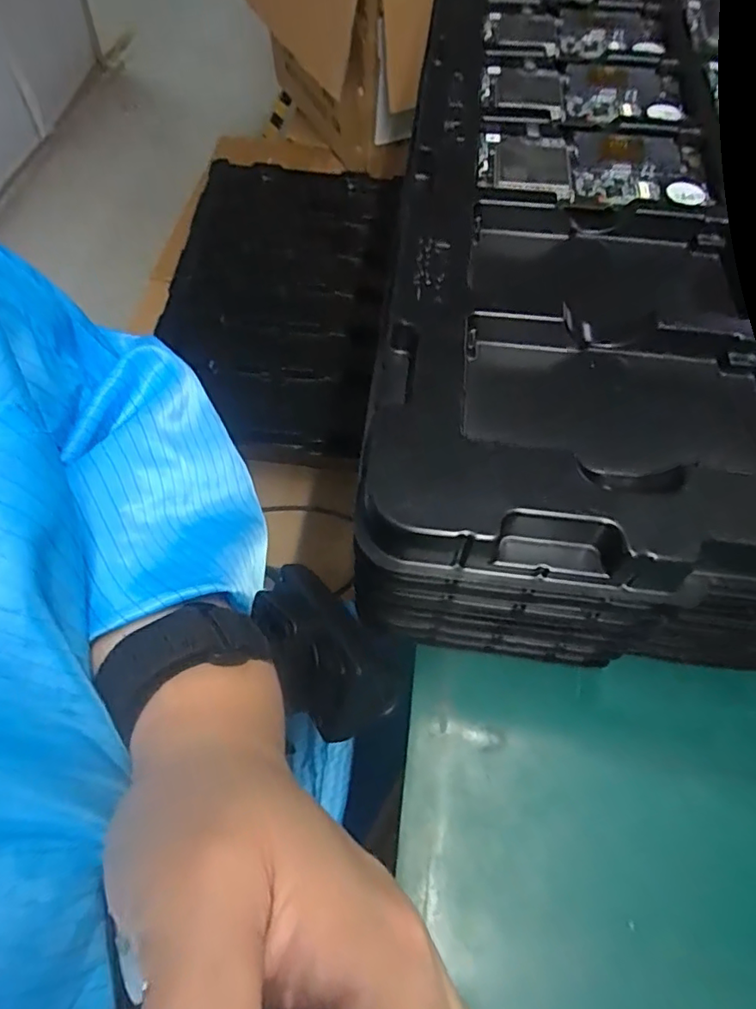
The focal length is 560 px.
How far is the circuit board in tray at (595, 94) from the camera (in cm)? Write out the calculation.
Edge pixels: (481, 89), (681, 100)
True size ≈ 12.7 cm
Size in the image = sqrt((681 - 481)^2 + (100 - 89)^2) = 200 px
Distance = focal length * true size / size in the image = 560 * 12.7 / 200 = 35.6 cm
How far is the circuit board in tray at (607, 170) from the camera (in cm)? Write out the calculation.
Edge pixels: (477, 170), (702, 170)
True size ≈ 12.6 cm
Size in the image = 702 - 477 = 225 px
Distance = focal length * true size / size in the image = 560 * 12.6 / 225 = 31.4 cm
